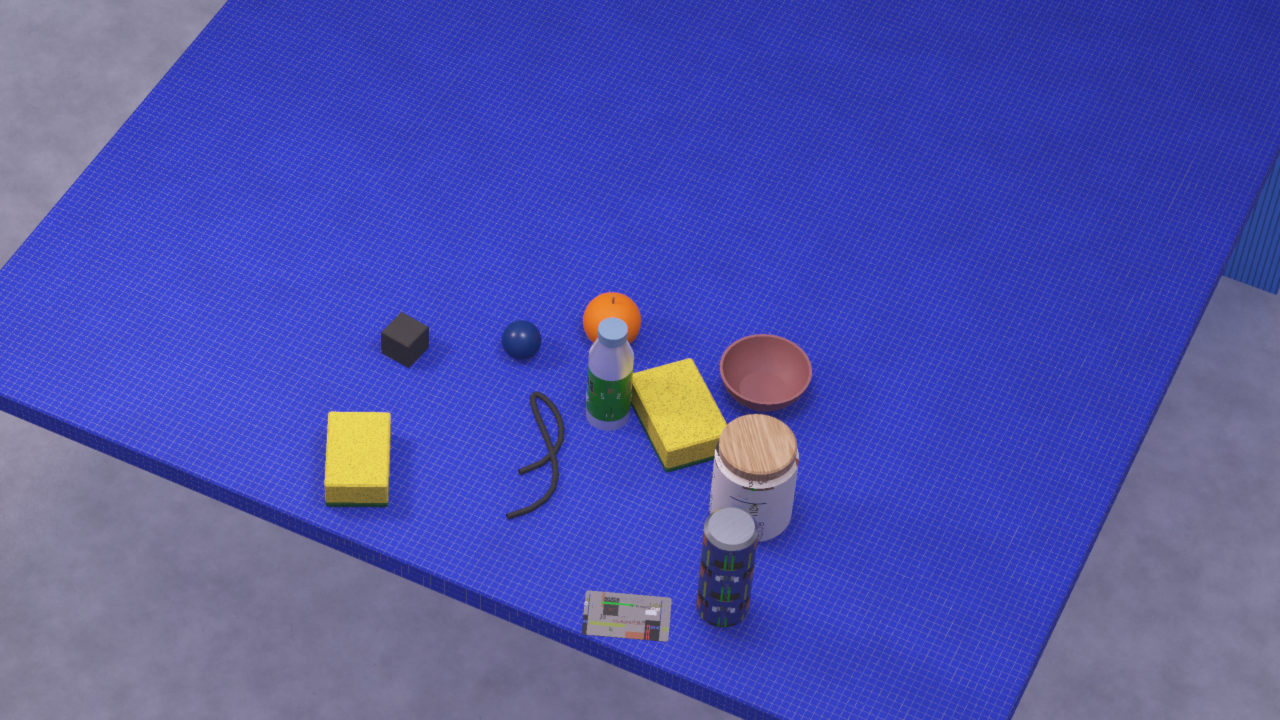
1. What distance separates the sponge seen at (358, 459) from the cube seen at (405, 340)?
0.17 m
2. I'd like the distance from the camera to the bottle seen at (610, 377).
3.14 m
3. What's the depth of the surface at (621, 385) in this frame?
3.15 m
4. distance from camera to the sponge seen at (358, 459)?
3.12 m
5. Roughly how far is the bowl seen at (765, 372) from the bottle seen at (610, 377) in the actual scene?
0.20 m
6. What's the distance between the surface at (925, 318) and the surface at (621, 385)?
0.38 m
